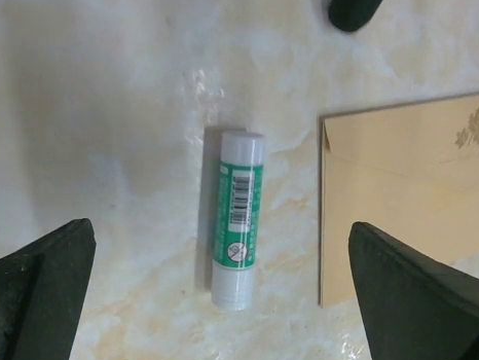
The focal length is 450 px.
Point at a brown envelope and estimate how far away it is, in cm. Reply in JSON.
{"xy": [445, 169], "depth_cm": 27.1}
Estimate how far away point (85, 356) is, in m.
0.20
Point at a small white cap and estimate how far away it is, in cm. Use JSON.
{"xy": [230, 280], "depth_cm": 20.6}
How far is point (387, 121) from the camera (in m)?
0.24
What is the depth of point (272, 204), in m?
0.23
